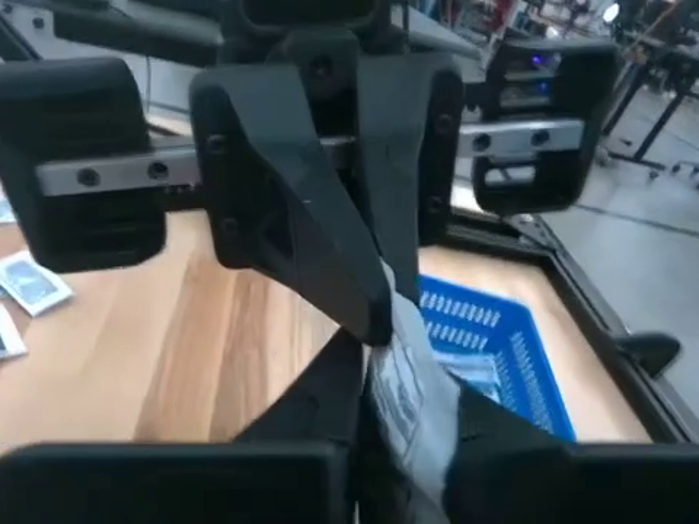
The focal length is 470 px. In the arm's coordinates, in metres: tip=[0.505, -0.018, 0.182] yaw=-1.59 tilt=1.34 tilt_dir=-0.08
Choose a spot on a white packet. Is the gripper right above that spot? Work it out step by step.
White packet: at (405, 382)
Spot straight below the gripper: (366, 342)
Gap right in the picture ≈ -0.001 m
Gap up in the picture ≈ -0.027 m
Picture right, in the arm's axes = (cos(yaw), sin(yaw)) = (cos(-1.59), sin(-1.59)) = (-0.019, -1.000)
Picture up, in the arm's axes = (-sin(yaw), cos(yaw)) = (1.000, -0.019)
Move = gap right × picture right + gap up × picture up = -0.001 × (-0.019, -1.000) + (-0.027) × (1.000, -0.019) = (-0.027, 0.002) m
Goal = tip + move = (0.505, -0.018) + (-0.027, 0.002) = (0.478, -0.016) m
Distance to move = √((-0.027)² + 0.002²) = 0.027 m
Lined up (within 0.02 m)? 0.027 ≥ 0.02, so no
